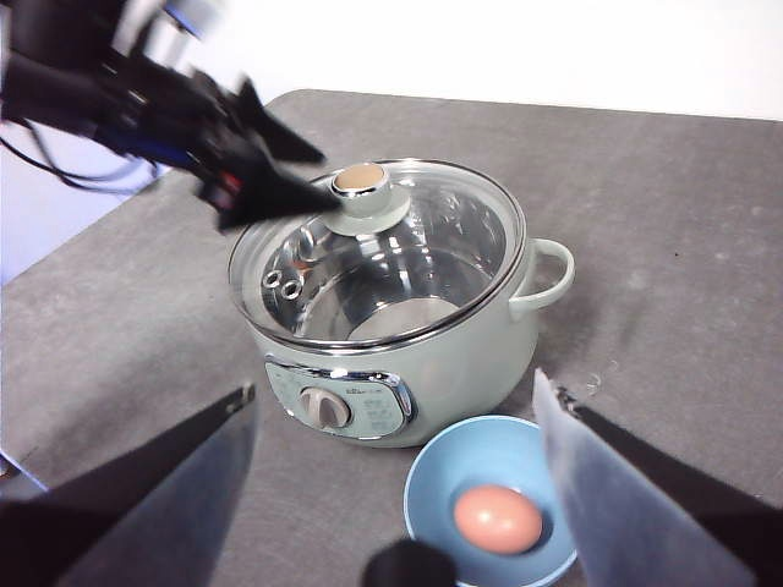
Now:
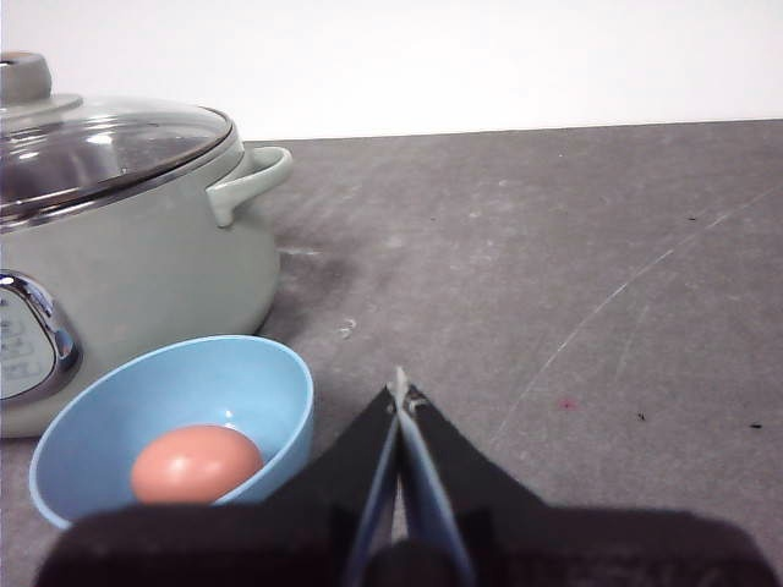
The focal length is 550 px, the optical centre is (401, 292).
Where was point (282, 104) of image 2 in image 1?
[520, 68]
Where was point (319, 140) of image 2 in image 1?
[554, 108]
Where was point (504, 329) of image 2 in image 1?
[743, 421]
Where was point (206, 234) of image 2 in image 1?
[503, 330]
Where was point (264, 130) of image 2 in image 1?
[498, 91]
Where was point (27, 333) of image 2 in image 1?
[390, 406]
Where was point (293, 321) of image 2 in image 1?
[544, 363]
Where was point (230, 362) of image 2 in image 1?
[515, 434]
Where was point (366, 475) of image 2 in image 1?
on the gripper
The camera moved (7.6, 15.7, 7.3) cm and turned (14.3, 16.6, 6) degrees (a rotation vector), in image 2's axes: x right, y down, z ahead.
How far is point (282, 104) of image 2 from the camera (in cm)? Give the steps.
Match in image 1: (520, 68)
Lens distortion: small
With the camera's turn undone = (520, 68) rotated by (-14.3, -16.6, -6) degrees = (341, 217)
Shift in y = 217 − 104 = 113 px
Pixels from centre = 217 − 292 = -75 px
Depth = (focal length × move down − pixels from centre × move ahead) / shift = (550 × 15.7 − (-75) × 7.3) / 113 = (8635 − (-547.5)) / 113 = 9182.5 / 113 = 81.3 cm
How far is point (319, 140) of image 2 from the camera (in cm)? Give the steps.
Match in image 1: (554, 108)
Lens distortion: small
With the camera's turn undone = (554, 108) rotated by (-14.3, -16.6, -6) degrees = (376, 250)
Shift in y = 250 − 140 = 110 px
Pixels from centre = 250 − 292 = -42 px
Depth = (focal length × move down − pixels from centre × move ahead) / shift = (550 × 15.7 − (-42) × 7.3) / 110 = (8635 − (-306.6)) / 110 = 8941.6 / 110 = 81.3 cm
